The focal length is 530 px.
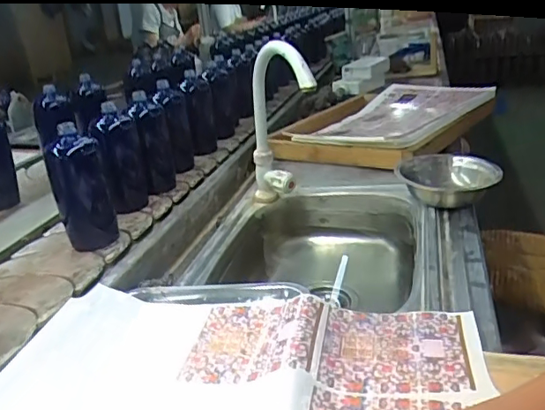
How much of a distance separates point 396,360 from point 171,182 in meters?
0.679

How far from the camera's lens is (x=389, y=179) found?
1.030 meters

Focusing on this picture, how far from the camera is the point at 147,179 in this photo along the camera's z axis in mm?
1025

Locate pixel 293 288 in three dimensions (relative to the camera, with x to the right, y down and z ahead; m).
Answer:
(0.025, 0.101, 0.641)

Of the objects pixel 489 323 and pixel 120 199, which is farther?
pixel 120 199

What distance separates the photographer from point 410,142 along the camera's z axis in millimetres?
1086

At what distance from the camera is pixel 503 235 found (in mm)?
1247

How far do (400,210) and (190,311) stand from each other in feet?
1.545

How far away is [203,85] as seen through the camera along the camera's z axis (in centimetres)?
129.9

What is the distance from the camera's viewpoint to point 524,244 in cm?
122.1

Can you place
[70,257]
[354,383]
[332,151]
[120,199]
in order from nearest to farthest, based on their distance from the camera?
[354,383] < [70,257] < [120,199] < [332,151]

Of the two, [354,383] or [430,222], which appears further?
[430,222]

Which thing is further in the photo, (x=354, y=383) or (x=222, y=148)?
(x=222, y=148)

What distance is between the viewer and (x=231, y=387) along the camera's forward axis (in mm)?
530

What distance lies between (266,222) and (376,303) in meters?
0.297

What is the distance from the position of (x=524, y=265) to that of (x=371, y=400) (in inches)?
31.20

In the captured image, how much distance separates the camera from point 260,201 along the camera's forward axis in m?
1.016

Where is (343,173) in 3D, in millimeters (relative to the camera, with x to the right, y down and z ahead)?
(152, -67, 1135)

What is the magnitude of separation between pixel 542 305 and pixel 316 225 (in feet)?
1.584

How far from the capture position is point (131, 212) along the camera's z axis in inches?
38.05

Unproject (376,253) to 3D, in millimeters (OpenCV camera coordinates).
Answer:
(175, 81, 897)

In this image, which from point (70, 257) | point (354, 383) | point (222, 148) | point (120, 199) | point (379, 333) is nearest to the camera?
point (354, 383)

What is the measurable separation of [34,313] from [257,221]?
1.434ft
